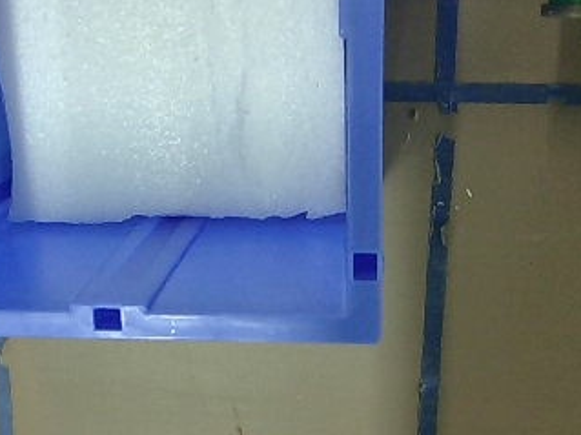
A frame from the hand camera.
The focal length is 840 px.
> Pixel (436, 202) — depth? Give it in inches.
17.0 inches
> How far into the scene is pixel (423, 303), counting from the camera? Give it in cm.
44.6 centimetres
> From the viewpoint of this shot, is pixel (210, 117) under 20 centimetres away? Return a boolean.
false
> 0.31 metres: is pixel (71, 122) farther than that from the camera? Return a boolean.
true
